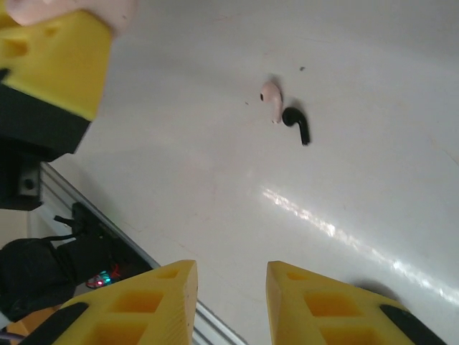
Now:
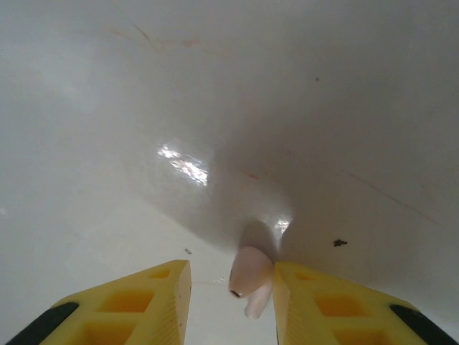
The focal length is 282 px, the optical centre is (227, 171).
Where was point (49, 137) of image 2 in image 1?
[192, 71]
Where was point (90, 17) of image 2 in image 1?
[208, 18]
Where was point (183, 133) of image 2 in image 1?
[239, 46]
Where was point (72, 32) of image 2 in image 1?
[202, 25]
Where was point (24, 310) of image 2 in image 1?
[171, 187]
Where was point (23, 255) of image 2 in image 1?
[175, 145]
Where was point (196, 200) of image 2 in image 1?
[246, 74]
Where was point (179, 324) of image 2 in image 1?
on the gripper
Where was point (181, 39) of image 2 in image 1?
[236, 13]
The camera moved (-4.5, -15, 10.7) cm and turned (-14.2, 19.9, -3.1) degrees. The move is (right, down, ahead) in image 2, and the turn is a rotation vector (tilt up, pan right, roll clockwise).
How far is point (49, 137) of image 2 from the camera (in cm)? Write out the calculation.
In image 1: (192, 71)
Lens distortion: small
Corrected for the turn = (192, 71) rotated by (14.2, -19.9, 3.1) degrees = (79, -42)
Disparity in y = -42 - 137 = -179 px
Pixels from centre = -42 - 171 = -213 px
Depth = (focal length * move down - pixels from centre * move ahead) / disparity = (282 * (-15) - (-213) * 10.7) / (-179) = (-4230 - (-2279.1)) / (-179) = -1950.9 / (-179) = 10.9 cm
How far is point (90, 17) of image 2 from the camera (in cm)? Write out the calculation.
In image 1: (208, 18)
Lens distortion: small
Corrected for the turn = (208, 18) rotated by (14.2, -19.9, 3.1) degrees = (100, -116)
Disparity in y = -116 - 17 = -133 px
Pixels from centre = -116 - 171 = -287 px
Depth = (focal length * move down - pixels from centre * move ahead) / disparity = (282 * (-15) - (-287) * 10.7) / (-133) = (-4230 - (-3070.9)) / (-133) = -1159.1 / (-133) = 8.7 cm
